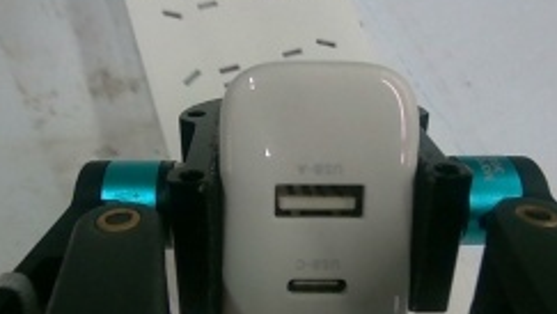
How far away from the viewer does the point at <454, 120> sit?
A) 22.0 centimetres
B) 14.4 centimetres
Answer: A)
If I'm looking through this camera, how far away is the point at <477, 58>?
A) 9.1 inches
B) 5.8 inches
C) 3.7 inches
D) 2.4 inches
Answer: A)
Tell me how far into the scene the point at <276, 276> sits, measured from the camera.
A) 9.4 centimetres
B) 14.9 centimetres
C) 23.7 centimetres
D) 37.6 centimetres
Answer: A)
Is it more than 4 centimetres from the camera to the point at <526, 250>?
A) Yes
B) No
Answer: A)
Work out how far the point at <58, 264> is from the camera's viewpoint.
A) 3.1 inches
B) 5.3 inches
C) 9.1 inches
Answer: A)
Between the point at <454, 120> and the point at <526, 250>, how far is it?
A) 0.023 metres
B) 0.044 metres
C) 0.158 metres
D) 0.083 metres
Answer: C)
